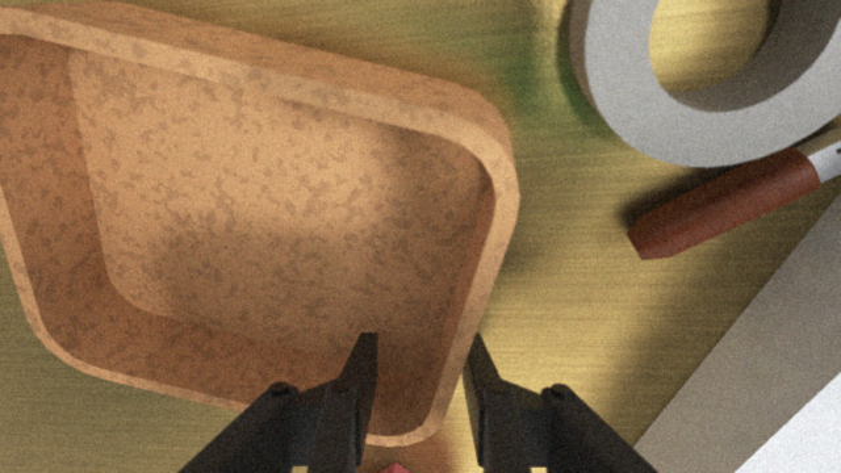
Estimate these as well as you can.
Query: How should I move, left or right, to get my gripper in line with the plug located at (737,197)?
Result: right
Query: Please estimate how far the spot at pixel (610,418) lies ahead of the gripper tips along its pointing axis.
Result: 0.8 centimetres
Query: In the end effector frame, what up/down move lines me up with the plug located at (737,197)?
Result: up: 5.7 centimetres
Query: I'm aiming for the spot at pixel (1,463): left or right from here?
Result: left
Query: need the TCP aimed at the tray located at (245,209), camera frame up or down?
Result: up
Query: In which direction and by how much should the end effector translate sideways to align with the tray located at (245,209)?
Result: left: 5.2 centimetres
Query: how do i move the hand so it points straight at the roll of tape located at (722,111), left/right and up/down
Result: right: 6.1 centimetres / up: 7.6 centimetres
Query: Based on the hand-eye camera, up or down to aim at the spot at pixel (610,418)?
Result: down
